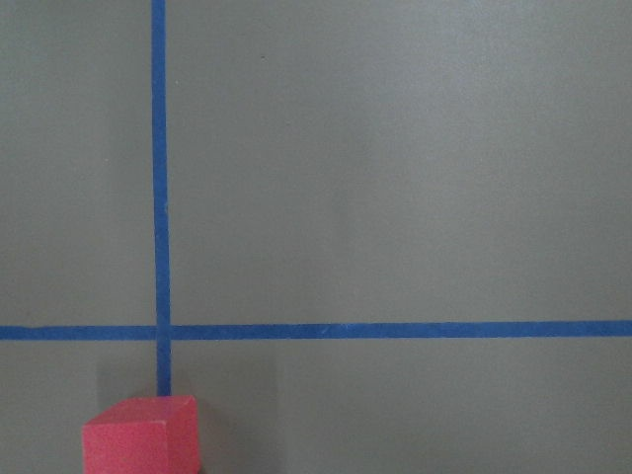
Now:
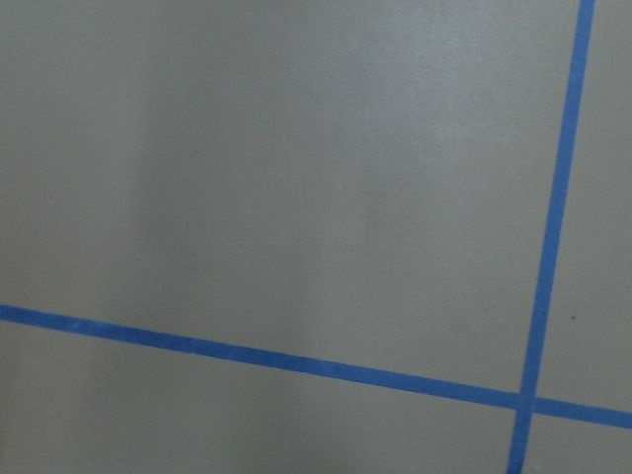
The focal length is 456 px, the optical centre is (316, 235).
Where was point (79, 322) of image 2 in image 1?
[326, 327]
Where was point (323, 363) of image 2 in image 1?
[575, 324]
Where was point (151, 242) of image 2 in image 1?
[378, 239]
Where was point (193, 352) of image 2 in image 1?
[442, 335]
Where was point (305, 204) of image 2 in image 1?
[521, 172]
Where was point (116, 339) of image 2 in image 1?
[364, 336]
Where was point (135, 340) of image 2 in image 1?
[384, 334]
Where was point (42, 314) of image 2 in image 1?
[291, 326]
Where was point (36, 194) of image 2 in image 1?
[259, 215]
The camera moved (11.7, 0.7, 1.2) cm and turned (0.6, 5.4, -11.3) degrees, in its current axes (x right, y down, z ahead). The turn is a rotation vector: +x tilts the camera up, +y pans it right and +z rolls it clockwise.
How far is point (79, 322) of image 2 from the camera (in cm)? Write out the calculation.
Same point in image 1: (326, 327)
Lens distortion: small
With the camera's turn undone = (326, 327) rotated by (-0.6, -5.4, 11.3) degrees = (264, 328)
Parallax in x = 264 - 79 = 185 px
Pixels from centre = 264 - 316 = -52 px
Depth = (focal length * move right - pixels from centre * move ahead) / parallax = (456 * 11.7 - (-52) * 1.2) / 185 = (5335.2 - (-62.4)) / 185 = 5397.6 / 185 = 29.2 cm
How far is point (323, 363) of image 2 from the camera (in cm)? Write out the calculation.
Same point in image 1: (575, 324)
Lens distortion: small
With the camera's turn undone = (575, 324) rotated by (-0.6, -5.4, 11.3) degrees = (500, 368)
Parallax in x = 500 - 323 = 177 px
Pixels from centre = 500 - 316 = 184 px
Depth = (focal length * move right - pixels from centre * move ahead) / parallax = (456 * 11.7 - 184 * 1.2) / 177 = (5335.2 - 220.8) / 177 = 5114.4 / 177 = 28.9 cm
